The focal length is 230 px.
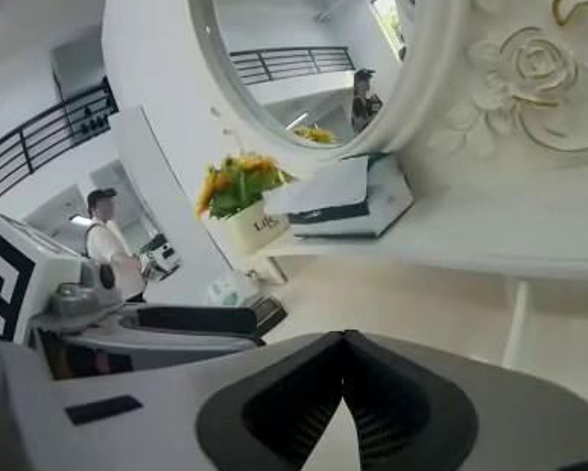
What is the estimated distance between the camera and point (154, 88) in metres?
0.982

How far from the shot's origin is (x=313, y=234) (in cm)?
29.6

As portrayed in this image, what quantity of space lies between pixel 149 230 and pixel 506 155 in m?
3.376

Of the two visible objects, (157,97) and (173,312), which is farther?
(157,97)

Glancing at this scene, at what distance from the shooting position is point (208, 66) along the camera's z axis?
16.70 inches

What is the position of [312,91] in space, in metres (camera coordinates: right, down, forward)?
(0.275, -2.911, 4.171)

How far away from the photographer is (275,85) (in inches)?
155.57

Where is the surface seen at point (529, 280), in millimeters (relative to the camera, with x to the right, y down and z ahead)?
(141, 31, 94)

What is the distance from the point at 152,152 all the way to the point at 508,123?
6.032ft

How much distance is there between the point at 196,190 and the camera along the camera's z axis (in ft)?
4.241

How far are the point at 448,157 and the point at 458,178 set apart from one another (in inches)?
1.04

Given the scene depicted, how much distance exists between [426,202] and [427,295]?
0.106 m

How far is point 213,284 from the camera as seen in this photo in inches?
20.70

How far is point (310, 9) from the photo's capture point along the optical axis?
3.687 meters

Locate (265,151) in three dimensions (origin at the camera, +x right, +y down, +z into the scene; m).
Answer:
(-0.059, -0.162, 0.433)

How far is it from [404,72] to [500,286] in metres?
0.237

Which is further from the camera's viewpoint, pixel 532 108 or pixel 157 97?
pixel 157 97

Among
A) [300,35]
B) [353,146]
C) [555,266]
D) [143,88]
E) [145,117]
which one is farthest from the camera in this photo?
[300,35]

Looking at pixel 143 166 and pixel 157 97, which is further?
pixel 143 166

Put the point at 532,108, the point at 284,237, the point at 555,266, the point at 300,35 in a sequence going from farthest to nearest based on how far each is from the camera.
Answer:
the point at 300,35 > the point at 284,237 > the point at 532,108 > the point at 555,266

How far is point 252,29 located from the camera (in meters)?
3.627

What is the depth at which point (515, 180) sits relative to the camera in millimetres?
152

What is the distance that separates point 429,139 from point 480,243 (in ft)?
0.456
